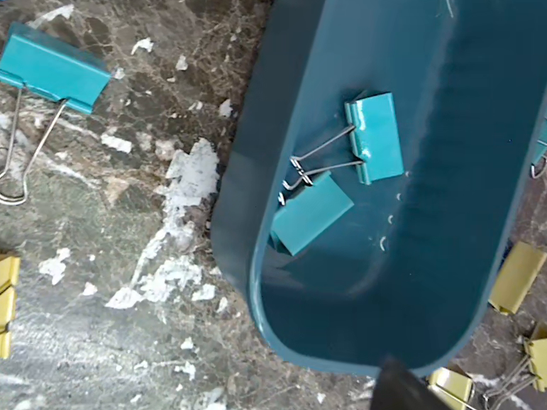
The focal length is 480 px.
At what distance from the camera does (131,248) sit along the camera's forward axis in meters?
0.263

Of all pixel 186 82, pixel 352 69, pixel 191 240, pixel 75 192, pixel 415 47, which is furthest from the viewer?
pixel 415 47

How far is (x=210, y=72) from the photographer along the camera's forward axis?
264mm

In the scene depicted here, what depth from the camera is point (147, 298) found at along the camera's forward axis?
0.277m

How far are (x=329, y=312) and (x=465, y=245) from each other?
8.8 cm

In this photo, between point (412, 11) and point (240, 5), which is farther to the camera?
point (412, 11)

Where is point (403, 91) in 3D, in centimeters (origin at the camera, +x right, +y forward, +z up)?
(8.1, 34.5, 7.3)

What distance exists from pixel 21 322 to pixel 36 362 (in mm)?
24

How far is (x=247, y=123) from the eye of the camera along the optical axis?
262mm

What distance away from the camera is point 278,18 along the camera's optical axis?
0.838ft

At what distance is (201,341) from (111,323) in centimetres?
6.0

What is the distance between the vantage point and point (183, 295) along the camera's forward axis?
11.44 inches

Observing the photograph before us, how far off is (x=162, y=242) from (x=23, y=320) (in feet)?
0.276

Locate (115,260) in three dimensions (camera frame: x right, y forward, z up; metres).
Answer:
(-0.087, 0.259, -0.030)

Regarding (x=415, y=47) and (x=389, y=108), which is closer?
(x=389, y=108)

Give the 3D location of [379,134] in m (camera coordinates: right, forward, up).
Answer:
(0.061, 0.323, 0.043)

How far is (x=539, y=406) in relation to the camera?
52.9 cm

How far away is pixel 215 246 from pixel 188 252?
0.019 m

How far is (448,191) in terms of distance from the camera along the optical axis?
34.6 centimetres

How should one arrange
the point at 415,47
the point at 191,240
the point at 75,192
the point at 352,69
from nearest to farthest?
the point at 75,192 → the point at 191,240 → the point at 352,69 → the point at 415,47

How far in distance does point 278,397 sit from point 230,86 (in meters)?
0.198

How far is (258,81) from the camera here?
0.854 feet
